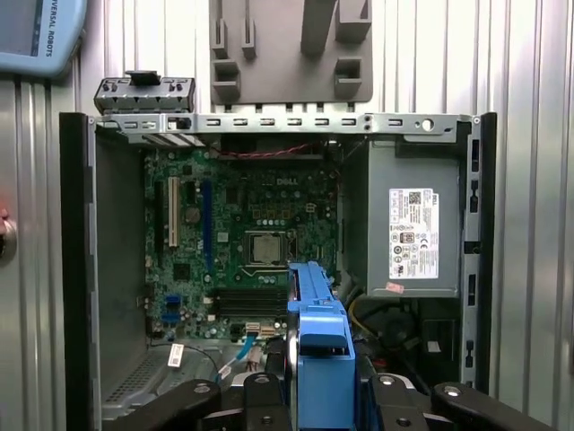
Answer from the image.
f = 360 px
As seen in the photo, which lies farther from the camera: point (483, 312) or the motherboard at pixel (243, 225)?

The motherboard at pixel (243, 225)

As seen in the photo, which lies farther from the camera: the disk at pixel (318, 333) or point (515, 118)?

Point (515, 118)

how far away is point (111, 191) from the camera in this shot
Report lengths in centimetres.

Around 34.1 cm

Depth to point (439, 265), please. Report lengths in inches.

Around 12.0 in

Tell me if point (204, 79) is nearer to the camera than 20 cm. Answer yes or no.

No

